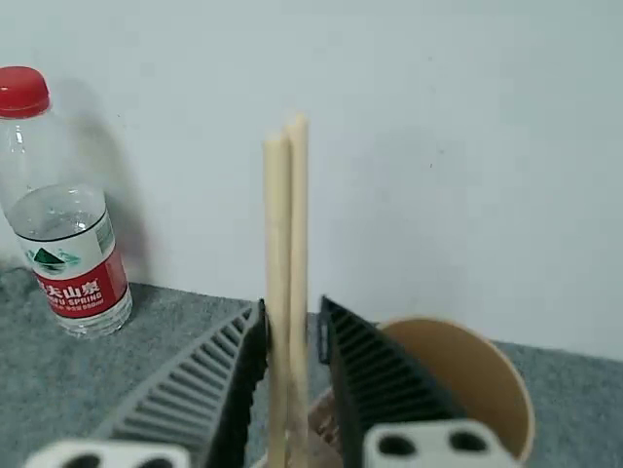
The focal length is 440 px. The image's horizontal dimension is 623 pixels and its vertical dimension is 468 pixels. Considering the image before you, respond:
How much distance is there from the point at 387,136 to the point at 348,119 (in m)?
0.031

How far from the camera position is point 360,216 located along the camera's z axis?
0.363 m

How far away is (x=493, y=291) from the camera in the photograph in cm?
39.3

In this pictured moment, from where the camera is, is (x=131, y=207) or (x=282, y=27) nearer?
(x=282, y=27)

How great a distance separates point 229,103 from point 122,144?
10.2 centimetres

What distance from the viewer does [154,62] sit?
30.5cm

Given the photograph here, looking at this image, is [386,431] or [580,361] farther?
[580,361]

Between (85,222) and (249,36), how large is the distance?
187mm

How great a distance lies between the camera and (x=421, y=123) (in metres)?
0.303

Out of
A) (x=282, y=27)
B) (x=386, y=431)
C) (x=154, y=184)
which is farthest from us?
(x=154, y=184)

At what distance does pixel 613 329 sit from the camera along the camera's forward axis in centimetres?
40.4

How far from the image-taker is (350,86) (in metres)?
0.293

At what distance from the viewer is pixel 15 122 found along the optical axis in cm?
28.8

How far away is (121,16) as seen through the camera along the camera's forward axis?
0.287 m

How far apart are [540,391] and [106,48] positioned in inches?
16.65

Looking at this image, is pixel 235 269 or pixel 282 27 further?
pixel 235 269

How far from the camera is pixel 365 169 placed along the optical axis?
334 millimetres

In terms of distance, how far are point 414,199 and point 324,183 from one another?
71 mm

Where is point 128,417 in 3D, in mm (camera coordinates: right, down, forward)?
(-32, 35, 82)

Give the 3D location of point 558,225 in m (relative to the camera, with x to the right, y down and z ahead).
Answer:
(0.197, -0.003, 0.341)

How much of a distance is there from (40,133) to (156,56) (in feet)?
0.314

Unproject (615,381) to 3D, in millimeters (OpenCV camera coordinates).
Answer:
(278, 135, 390)

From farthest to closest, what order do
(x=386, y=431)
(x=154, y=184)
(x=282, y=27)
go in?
(x=154, y=184) > (x=282, y=27) > (x=386, y=431)
